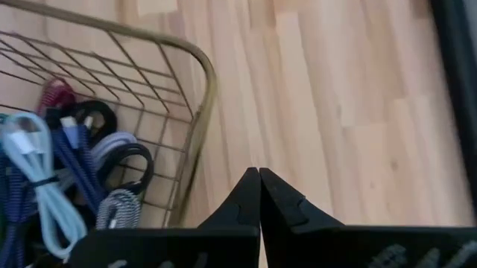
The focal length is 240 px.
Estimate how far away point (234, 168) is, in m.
0.237
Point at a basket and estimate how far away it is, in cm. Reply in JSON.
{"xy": [124, 68], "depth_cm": 24.5}
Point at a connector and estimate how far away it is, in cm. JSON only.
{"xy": [68, 121], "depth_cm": 19.6}
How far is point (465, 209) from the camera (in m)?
0.233
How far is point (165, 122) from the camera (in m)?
0.241
